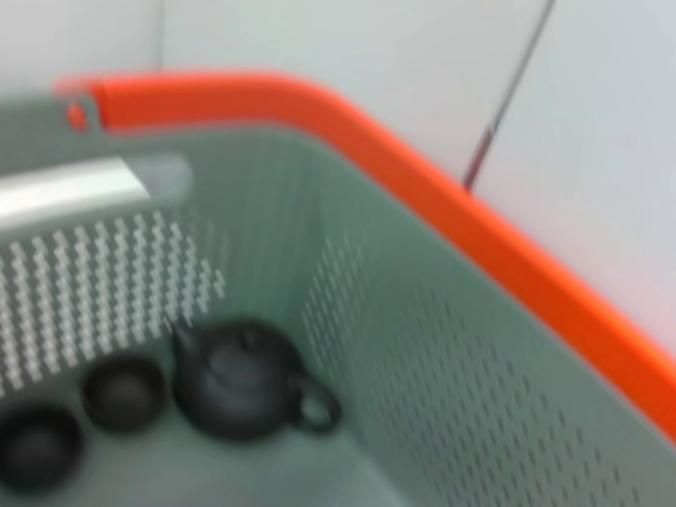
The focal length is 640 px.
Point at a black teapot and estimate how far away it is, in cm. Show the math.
Location: (243, 382)
Edges: (174, 381), (312, 379)
Size in the image = √((312 − 174)² + (381 − 379)²) = 138 px
Actual size ≈ 8.2 cm
Depth = focal length × actual size / size in the image = 640 × 8.2 / 138 = 38.0 cm
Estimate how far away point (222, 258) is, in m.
0.381
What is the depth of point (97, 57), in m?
0.624
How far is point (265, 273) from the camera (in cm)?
39.7
